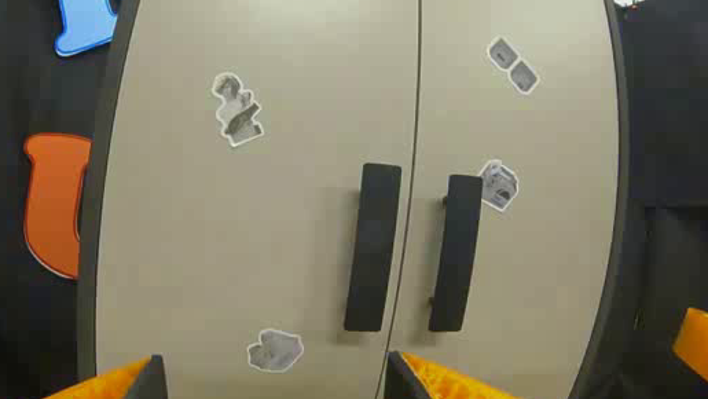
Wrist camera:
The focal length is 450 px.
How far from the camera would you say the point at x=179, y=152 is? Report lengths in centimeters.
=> Around 30.3 centimeters.
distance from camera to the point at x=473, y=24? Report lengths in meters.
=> The camera is 0.362 meters from the point at x=473, y=24.
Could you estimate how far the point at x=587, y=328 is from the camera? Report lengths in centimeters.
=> 39.7 centimeters.
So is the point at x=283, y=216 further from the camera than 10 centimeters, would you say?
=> yes
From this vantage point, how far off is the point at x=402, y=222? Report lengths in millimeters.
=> It's roughly 348 millimeters from the lens.
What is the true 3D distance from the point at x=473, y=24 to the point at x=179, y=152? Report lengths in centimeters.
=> The distance is about 28.5 centimeters.
